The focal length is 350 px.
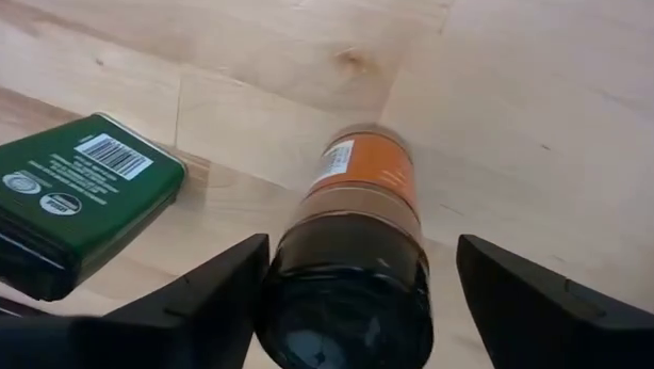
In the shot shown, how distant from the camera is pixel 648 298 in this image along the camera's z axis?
0.586ft

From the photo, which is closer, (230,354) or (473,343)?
(230,354)

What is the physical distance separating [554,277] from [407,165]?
81 mm

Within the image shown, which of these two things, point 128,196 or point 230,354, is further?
point 128,196

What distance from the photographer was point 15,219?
0.123 metres

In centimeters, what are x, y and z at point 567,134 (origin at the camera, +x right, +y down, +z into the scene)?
(10.6, -2.2, 15.0)

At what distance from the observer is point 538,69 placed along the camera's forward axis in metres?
0.140

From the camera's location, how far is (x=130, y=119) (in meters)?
0.186

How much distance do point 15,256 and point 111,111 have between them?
0.090m

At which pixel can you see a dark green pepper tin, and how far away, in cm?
(79, 196), 14.3 cm

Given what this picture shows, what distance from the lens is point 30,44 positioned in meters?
0.176

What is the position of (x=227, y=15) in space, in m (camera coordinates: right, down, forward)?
(-0.044, -0.075, 0.153)

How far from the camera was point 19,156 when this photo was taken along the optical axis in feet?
0.467

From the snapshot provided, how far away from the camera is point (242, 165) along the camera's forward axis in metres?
0.187

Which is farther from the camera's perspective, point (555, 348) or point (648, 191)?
point (648, 191)

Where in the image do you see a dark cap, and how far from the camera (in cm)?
(356, 250), 8.3 cm

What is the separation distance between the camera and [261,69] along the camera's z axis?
0.530 ft

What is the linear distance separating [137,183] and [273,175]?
65 millimetres

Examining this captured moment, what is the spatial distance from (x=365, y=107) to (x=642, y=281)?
170mm
